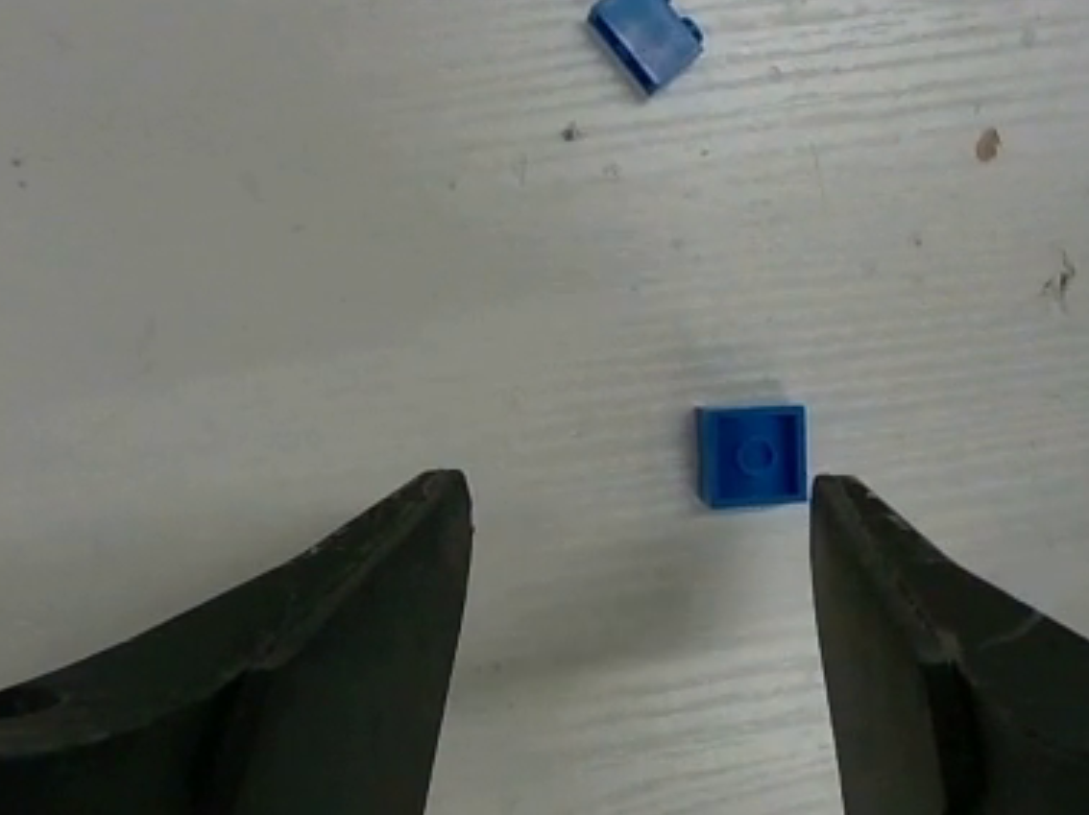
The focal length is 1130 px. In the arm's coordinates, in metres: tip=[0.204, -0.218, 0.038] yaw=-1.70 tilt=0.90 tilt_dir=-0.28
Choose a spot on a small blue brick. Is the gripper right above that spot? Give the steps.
Small blue brick: at (638, 21)
Where the gripper would land: (625, 476)
Error right in the picture ≈ 0.001 m
Error up in the picture ≈ 0.071 m
Picture right, in the arm's axes = (cos(yaw), sin(yaw)) = (cos(-1.70), sin(-1.70)) = (-0.129, -0.992)
Picture up, in the arm's axes = (-sin(yaw), cos(yaw)) = (0.992, -0.129)
Move = error right × picture right + error up × picture up = 0.001 × (-0.129, -0.992) + 0.071 × (0.992, -0.129) = (0.070, -0.010) m
New position = tip + move = (0.204, -0.218) + (0.070, -0.010) = (0.274, -0.228) m
Distance to move = √(0.070² + (-0.010)²) = 0.071 m
Lined up (within 0.02 m)? 0.071 ≥ 0.02, so no
